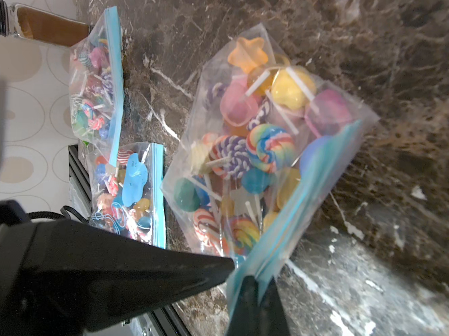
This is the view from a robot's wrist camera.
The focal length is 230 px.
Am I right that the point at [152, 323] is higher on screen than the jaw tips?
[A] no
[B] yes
A
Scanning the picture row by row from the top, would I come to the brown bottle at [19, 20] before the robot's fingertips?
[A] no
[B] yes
B
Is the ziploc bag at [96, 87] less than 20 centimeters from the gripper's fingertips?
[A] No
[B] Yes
A
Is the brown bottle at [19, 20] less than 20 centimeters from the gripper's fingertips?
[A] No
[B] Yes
A
